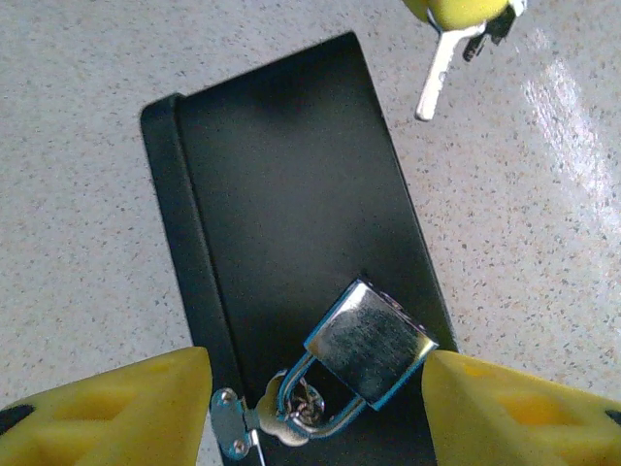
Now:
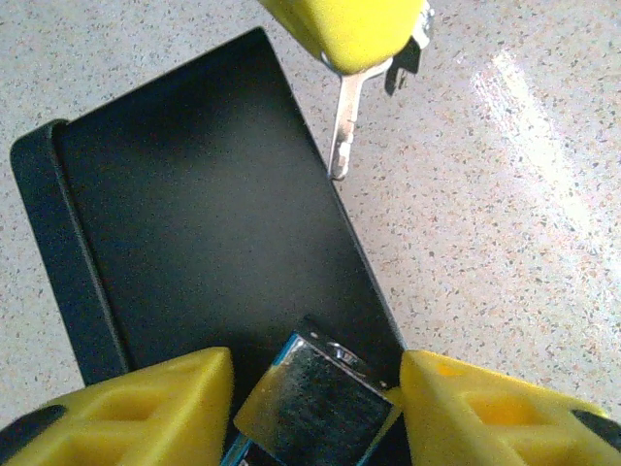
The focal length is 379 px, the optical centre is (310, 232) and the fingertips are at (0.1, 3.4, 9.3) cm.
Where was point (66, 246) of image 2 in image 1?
[180, 201]
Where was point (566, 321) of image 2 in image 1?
[587, 323]
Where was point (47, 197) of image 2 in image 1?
[166, 154]
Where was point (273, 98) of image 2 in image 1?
[356, 90]
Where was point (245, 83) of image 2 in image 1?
[337, 74]
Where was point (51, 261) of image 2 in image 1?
[169, 213]
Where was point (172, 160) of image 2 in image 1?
[269, 132]
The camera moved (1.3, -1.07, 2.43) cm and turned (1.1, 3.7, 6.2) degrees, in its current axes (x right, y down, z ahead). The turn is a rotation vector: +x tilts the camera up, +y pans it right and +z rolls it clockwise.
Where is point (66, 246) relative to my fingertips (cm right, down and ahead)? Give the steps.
Same point in image 1: (180, 201)
Lens distortion: small
Corrected for the turn = (180, 201) rotated by (-1.1, -3.7, -6.2) degrees = (150, 224)
Shift in x = 150 - 66 = 84 px
Pixels from centre = 150 - 310 = -160 px
Depth = (focal length * move right - pixels from centre * move ahead) / shift = (379 * 1.3 - (-160) * 2.43) / 84 = (492.7 - (-388.8)) / 84 = 881.5 / 84 = 10.5 cm
Right of the camera = (x - centre x) * depth / focal length = (66 - 310) * 10.5 / 379 = -6.8 cm
Down from the camera = (y - centre y) * depth / focal length = (246 - 232) * 10.5 / 379 = 0.4 cm
From the fingertips = (right, down, depth) - fingertips = (-6.8, 0.4, 10.5) - (0.1, 3.4, 9.3) = (-6.9, -3.0, 1.2) cm
Is that point where the fingertips would close? no
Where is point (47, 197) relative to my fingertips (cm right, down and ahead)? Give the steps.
Same point in image 1: (166, 154)
Lens distortion: small
Corrected for the turn = (166, 154) rotated by (-1.1, -3.7, -6.2) degrees = (130, 177)
Shift in x = 130 - 47 = 83 px
Pixels from centre = 130 - 310 = -180 px
Depth = (focal length * move right - pixels from centre * move ahead) / shift = (379 * 1.3 - (-180) * 2.43) / 83 = (492.7 - (-437.4)) / 83 = 930.1 / 83 = 11.2 cm
Right of the camera = (x - centre x) * depth / focal length = (47 - 310) * 11.2 / 379 = -7.8 cm
Down from the camera = (y - centre y) * depth / focal length = (197 - 232) * 11.2 / 379 = -1.0 cm
From the fingertips = (right, down, depth) - fingertips = (-7.8, -1.0, 11.2) - (0.1, 3.4, 9.3) = (-7.9, -4.4, 1.9) cm
Is that point where the fingertips would close? no
